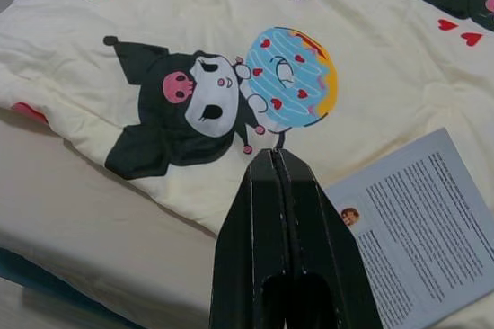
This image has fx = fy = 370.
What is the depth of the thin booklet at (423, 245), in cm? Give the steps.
Actual size ≈ 13.6 cm
Opposite edges: (379, 161), (457, 308)
Size in pixels = √((457 - 379)² + (308 - 161)²) = 166 px
Distance from the camera = focal length × actual size / size in pixels = 370 × 13.6 / 166 = 30.3 cm
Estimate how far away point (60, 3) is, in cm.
51.0
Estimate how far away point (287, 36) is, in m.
0.467
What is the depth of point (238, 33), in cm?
47.0
